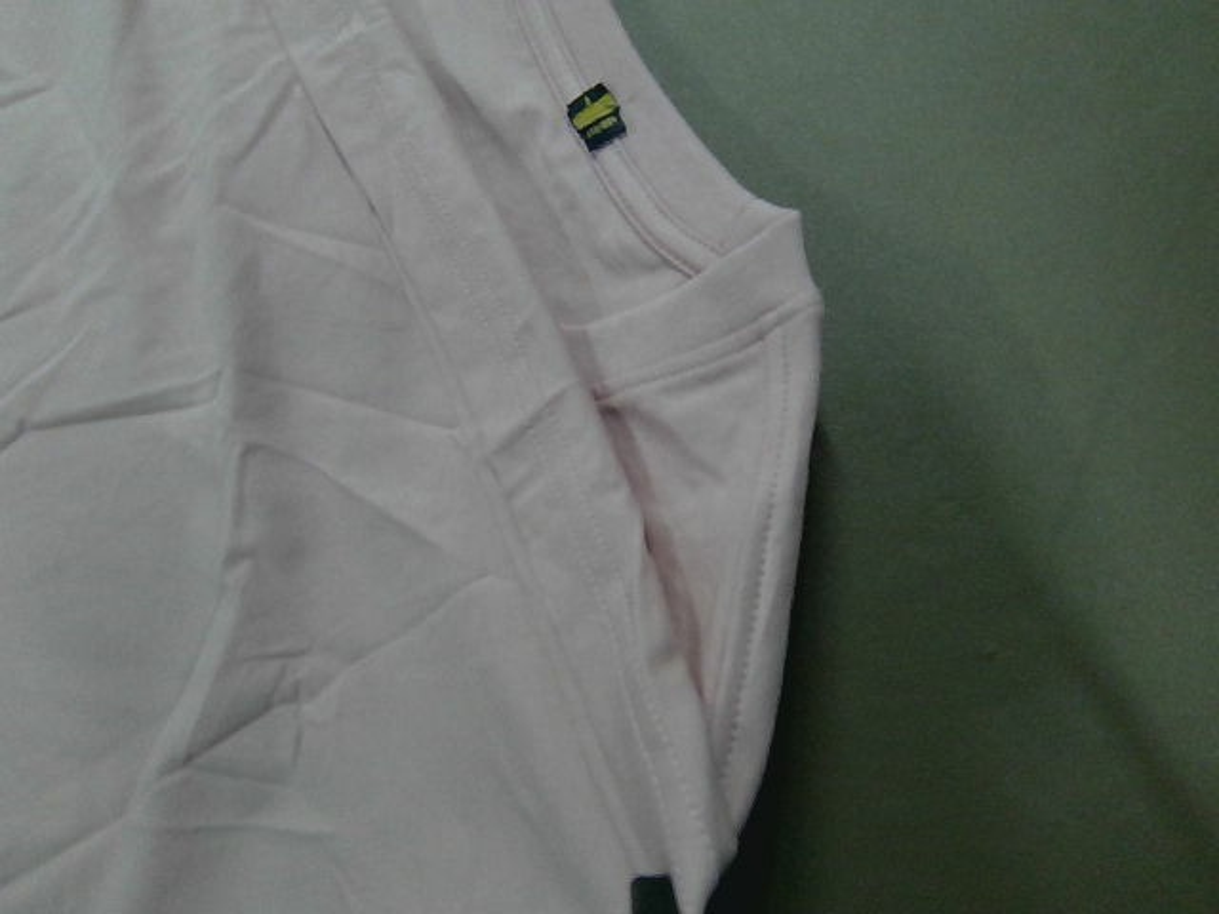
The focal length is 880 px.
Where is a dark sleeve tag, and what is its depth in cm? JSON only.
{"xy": [595, 115], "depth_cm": 23.2}
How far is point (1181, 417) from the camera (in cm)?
20.0
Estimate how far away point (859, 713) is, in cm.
21.0
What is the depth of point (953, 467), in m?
0.209
